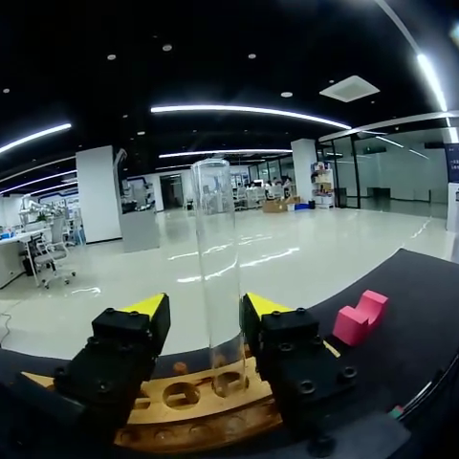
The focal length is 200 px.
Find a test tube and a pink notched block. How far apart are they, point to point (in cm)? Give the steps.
Test tube: at (216, 233), depth ≈ 10.2 cm
Pink notched block: at (354, 324), depth ≈ 16.9 cm
Gap across the image ≈ 19.9 cm
Depth gap = 16.9 − 10.2 = 6.7 cm
Total distance = √(gap across the image² + depth gap²) = √(19.9² + 6.7²) = 21.0 cm
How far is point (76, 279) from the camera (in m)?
2.299
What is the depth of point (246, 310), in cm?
10.7
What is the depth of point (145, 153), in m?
5.296
